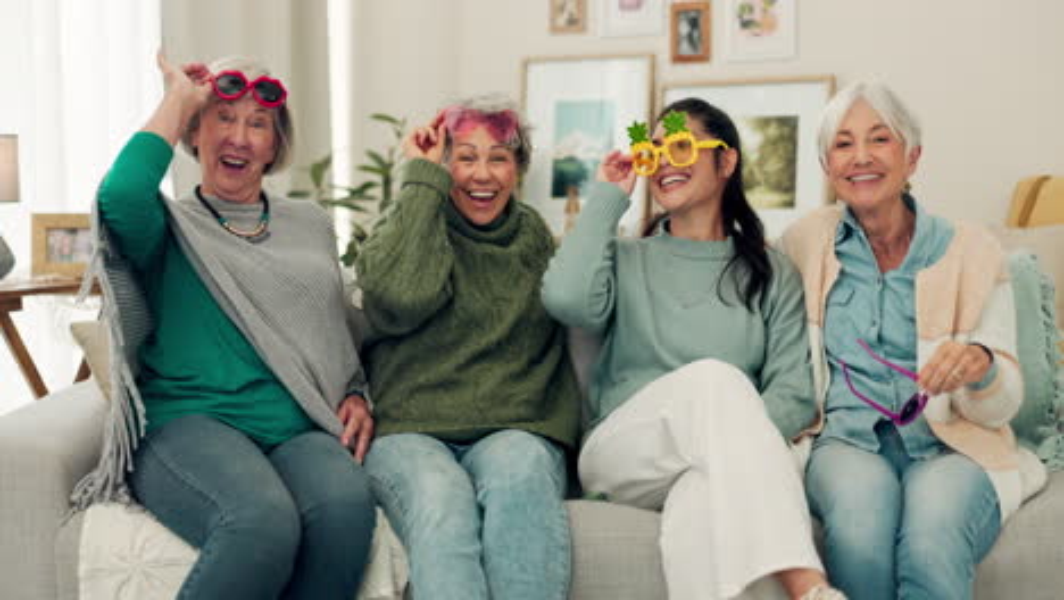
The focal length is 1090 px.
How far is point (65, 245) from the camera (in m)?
3.076
